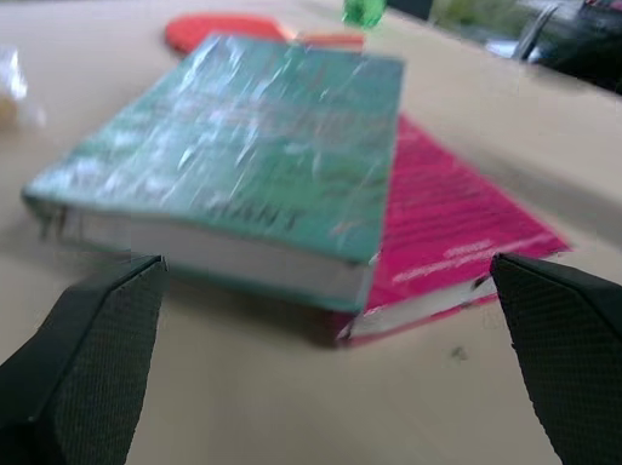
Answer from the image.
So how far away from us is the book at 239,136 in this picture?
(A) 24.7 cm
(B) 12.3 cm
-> (A) 24.7 cm
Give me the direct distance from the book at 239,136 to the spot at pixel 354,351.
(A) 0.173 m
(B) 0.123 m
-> (B) 0.123 m
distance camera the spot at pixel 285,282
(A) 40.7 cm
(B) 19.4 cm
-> (B) 19.4 cm
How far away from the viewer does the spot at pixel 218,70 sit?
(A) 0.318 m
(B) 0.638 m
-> (A) 0.318 m
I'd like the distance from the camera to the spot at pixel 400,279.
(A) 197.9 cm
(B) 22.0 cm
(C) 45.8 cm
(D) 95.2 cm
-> (B) 22.0 cm
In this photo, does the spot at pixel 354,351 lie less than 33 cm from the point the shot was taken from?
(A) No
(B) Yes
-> (B) Yes
